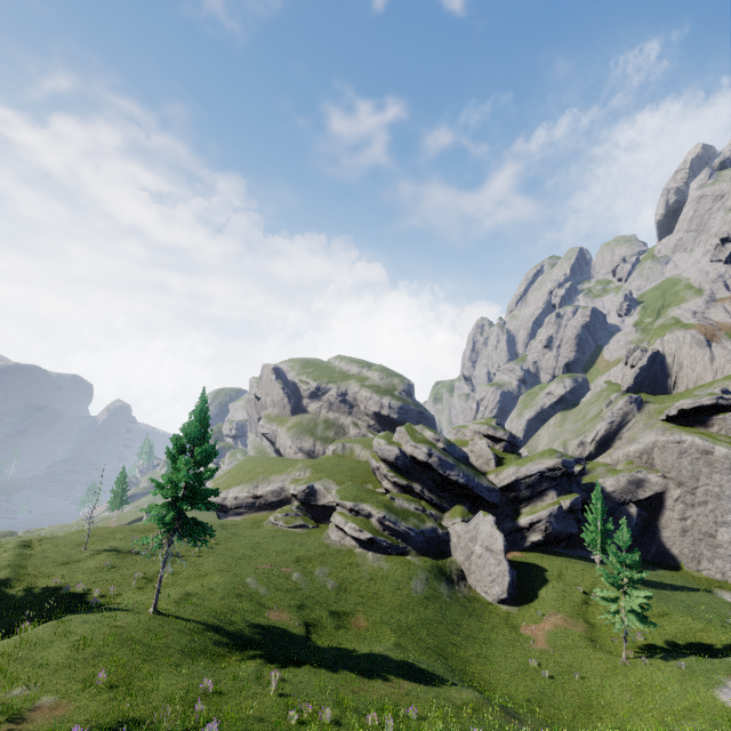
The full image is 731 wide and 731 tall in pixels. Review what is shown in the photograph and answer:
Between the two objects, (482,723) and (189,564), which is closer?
(482,723)

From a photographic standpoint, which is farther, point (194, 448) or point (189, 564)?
point (189, 564)

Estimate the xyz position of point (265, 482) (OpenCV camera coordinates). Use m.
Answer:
(-15.55, 18.22, 56.88)

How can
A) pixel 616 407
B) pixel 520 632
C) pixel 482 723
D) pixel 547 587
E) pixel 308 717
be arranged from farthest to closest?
pixel 616 407 > pixel 547 587 > pixel 520 632 > pixel 482 723 > pixel 308 717

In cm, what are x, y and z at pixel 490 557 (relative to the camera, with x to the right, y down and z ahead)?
(1436, 2210, 4197)

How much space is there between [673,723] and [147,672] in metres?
29.3

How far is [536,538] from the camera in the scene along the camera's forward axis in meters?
47.8

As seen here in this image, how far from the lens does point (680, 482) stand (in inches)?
1962

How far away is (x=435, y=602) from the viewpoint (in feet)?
121

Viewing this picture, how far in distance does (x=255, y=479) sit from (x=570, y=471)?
1823 inches

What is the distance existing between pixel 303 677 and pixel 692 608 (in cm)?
3969

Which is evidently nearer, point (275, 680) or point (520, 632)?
point (275, 680)

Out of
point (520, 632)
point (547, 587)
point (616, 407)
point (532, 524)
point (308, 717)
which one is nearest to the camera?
point (308, 717)

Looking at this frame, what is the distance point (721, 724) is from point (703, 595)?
28398 millimetres

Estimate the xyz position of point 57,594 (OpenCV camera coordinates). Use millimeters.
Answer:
(-23410, 17416, 27797)

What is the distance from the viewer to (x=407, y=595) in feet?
120

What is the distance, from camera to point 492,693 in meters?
27.1

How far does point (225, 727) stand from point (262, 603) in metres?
14.3

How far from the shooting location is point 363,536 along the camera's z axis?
142ft

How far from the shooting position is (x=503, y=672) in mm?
29750

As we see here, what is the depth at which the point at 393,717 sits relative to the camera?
18.5m

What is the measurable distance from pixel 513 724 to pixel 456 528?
25.6 m

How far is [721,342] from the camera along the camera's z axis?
7006 cm
